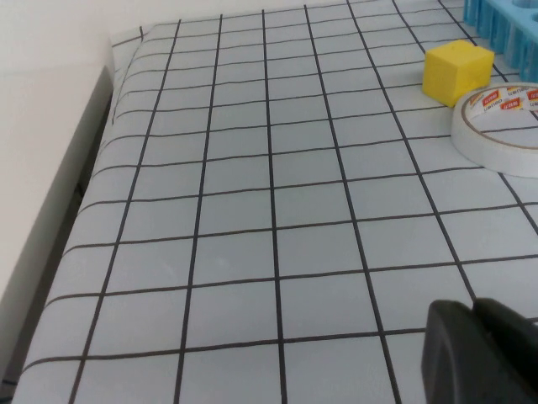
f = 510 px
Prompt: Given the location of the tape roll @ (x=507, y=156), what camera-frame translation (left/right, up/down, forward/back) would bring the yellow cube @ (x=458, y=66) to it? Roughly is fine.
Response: Right: 12 millimeters, down: 71 millimeters and back: 53 millimeters.

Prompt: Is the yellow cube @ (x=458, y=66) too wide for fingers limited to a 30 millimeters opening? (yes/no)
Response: Yes.

